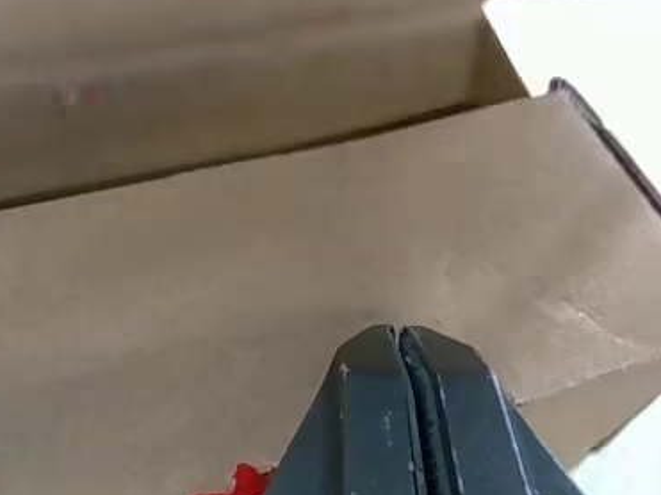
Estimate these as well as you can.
<question>How much farther off is the point at (439, 157) than the point at (451, 460)? Tell me briefly.</question>
<answer>68 millimetres.</answer>
<question>Depth reading at the point at (362, 323)? Tell me briefly.</question>
<answer>Depth: 108 millimetres.</answer>
<question>How far does the point at (578, 373) lie from the point of view of this shot? Tell me briefly.</question>
<answer>The camera is 107 millimetres from the point at (578, 373).</answer>
<question>Could you estimate how far the point at (182, 351) is from the camera? Tell me briefly.</question>
<answer>Somewhere near 105 millimetres.</answer>
<question>dist the point at (182, 351) to the point at (362, 323)? Tell me briefly.</question>
<answer>Around 28 millimetres.</answer>
